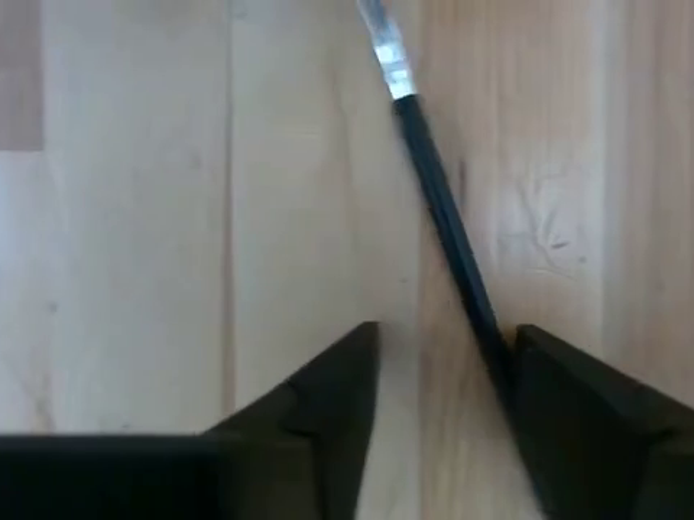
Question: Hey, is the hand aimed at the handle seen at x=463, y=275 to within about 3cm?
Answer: Yes

